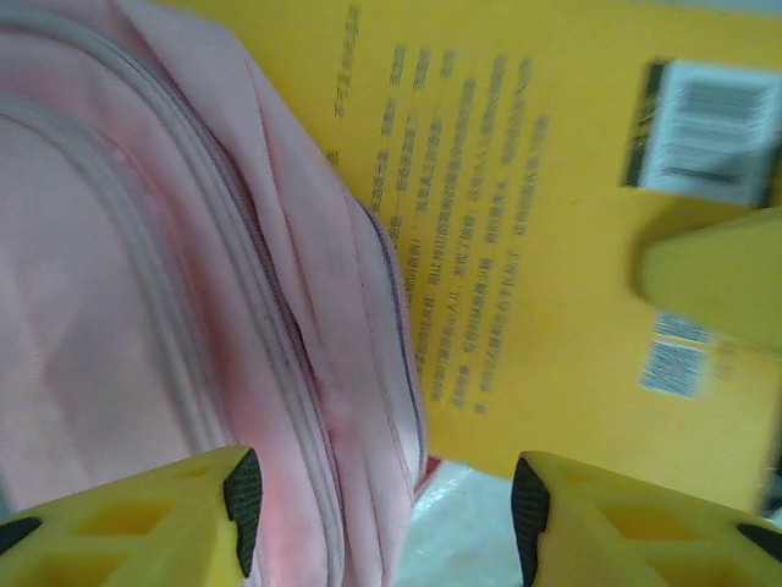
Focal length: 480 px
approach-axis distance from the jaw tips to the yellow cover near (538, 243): 5 centimeters
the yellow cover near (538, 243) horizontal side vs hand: right
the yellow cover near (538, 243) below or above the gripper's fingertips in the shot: above
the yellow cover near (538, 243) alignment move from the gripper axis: right: 4 centimeters / up: 3 centimeters
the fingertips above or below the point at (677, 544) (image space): above
